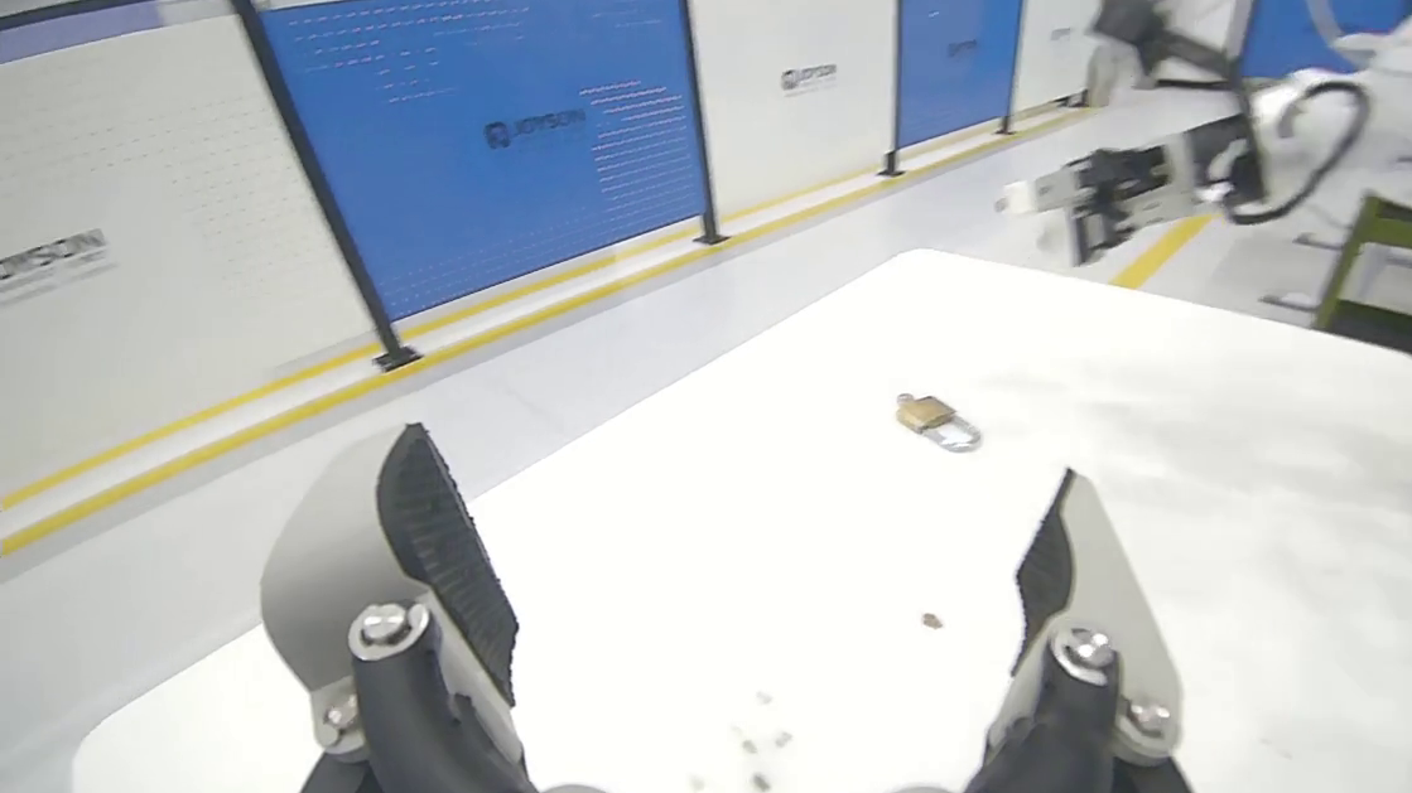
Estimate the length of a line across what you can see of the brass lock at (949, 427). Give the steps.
Physical size ≈ 8.5 cm
Edge pixels: (897, 399), (979, 444)
Size in the image = sqrt((979 - 897)^2 + (444 - 399)^2) = 94 px
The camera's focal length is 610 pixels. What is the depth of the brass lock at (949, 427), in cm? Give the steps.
Distance = focal length * physical size / size in the image = 610 * 8.5 / 94 = 55.2 cm
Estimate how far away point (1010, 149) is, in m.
3.865
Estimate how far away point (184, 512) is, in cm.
151.1
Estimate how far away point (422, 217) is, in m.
1.946
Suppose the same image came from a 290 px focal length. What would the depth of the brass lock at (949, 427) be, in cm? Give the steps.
Distance = focal length * physical size / size in the image = 290 * 8.5 / 94 = 26.2 cm
